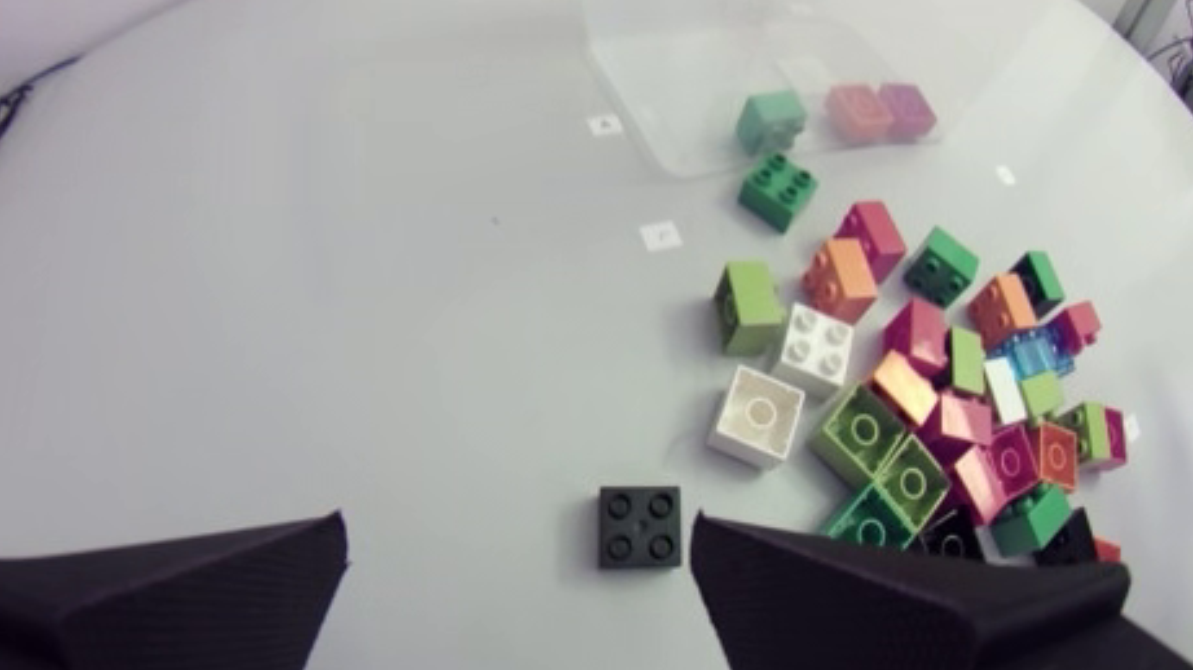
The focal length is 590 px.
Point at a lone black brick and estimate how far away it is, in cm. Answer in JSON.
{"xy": [637, 526], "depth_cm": 21.6}
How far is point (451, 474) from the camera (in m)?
0.247
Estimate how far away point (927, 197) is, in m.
0.284
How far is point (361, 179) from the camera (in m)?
0.315
